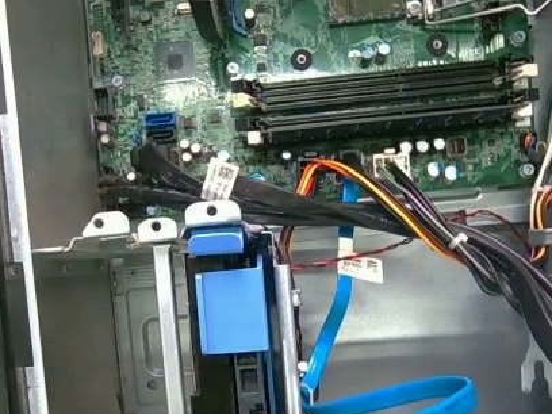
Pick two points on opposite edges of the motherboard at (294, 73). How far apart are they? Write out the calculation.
Physical span ≈ 24.2 cm
Endpoints: (92, 73), (536, 73)
Apparent span = 536 - 92 = 444 px
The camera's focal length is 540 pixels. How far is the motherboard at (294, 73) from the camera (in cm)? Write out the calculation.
Distance from the camera = focal length · physical span / apparent span = 540 · 24.2 / 444 = 29.4 cm
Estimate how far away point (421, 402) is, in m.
0.33
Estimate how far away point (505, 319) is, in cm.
32.0
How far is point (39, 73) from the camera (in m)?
0.23
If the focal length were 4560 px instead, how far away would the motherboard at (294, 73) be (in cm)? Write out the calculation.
Distance from the camera = focal length · physical span / apparent span = 4560 · 24.2 / 444 = 248.5 cm
